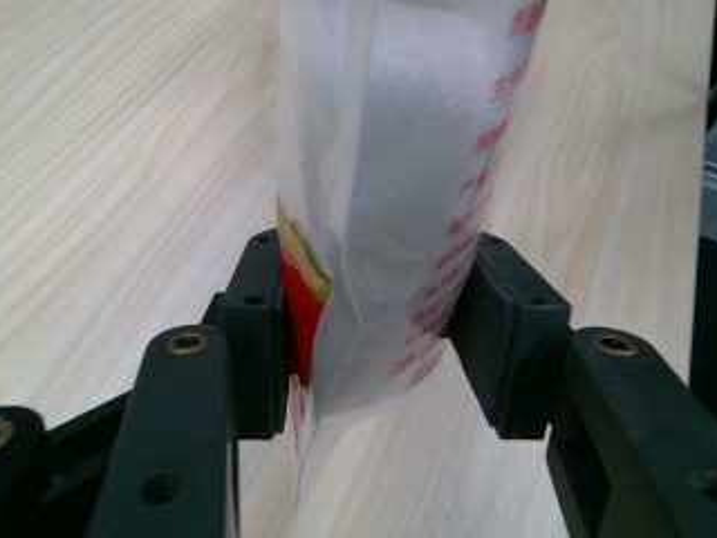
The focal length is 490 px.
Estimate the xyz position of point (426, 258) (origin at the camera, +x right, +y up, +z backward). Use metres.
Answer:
(0.011, 0.002, -0.078)

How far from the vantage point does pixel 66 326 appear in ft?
0.629

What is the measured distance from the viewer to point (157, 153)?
246 mm

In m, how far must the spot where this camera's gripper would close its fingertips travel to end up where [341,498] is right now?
0.095

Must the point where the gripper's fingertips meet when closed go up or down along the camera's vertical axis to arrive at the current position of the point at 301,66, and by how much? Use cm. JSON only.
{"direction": "up", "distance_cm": 2.8}

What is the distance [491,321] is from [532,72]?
268mm

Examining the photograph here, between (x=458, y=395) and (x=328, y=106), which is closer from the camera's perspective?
(x=328, y=106)

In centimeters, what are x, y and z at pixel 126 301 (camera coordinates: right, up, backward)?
(-9.7, -1.4, -20.0)

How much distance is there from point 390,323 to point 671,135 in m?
0.279

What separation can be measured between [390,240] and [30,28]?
341 millimetres

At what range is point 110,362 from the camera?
0.185m

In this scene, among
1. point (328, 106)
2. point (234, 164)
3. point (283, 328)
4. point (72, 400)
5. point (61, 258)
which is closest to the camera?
point (328, 106)

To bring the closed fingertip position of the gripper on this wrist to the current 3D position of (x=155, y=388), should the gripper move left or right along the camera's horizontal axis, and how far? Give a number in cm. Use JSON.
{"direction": "left", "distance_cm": 3.3}

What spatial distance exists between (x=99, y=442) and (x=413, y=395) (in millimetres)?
136

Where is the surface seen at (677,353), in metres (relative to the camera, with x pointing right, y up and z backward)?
(0.134, -0.035, -0.207)

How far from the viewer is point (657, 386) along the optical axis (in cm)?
6.7

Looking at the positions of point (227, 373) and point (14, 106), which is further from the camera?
point (14, 106)

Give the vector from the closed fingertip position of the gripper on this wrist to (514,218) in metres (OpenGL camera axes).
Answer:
(0.070, 0.027, -0.128)

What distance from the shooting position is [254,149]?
25.2 centimetres

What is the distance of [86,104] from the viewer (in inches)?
10.32

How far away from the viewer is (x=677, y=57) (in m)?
0.326

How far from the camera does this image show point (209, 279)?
0.209 metres

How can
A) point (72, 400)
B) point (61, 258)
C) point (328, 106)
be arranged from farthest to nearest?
point (61, 258), point (72, 400), point (328, 106)

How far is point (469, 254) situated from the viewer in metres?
0.086

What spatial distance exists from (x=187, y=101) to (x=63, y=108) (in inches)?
2.60

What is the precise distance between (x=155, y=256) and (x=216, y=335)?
154 millimetres

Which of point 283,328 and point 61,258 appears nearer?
point 283,328
